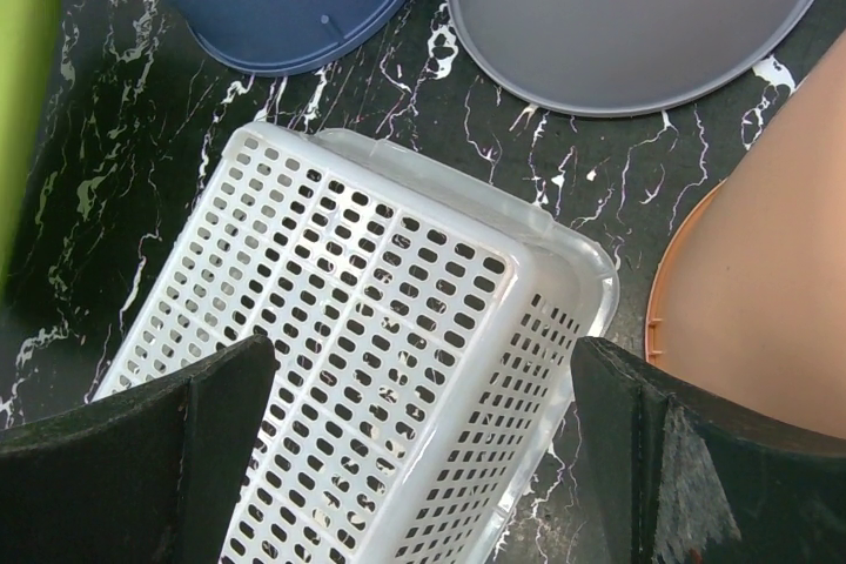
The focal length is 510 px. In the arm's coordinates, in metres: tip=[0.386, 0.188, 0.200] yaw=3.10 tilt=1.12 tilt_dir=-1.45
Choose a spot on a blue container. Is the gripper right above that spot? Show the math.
Blue container: at (274, 38)
Where the gripper would land: (487, 363)
Offset right in the image ≈ -0.172 m
Offset up in the image ≈ 0.251 m
Image right, in the arm's axes = (cos(yaw), sin(yaw)) = (cos(3.10), sin(3.10)) = (-0.999, 0.042)
Image up, in the arm's axes = (-sin(yaw), cos(yaw)) = (-0.042, -0.999)
Move = offset right · image right + offset up · image up = -0.172 · (-0.999, 0.042) + 0.251 · (-0.042, -0.999) = (0.161, -0.258) m
Target = tip + move = (0.386, 0.188) + (0.161, -0.258) = (0.547, -0.070) m
Length of the move = √(0.161² + (-0.258)²) = 0.304 m
Lined up (within 0.02 m)? 0.304 ≥ 0.02, so no
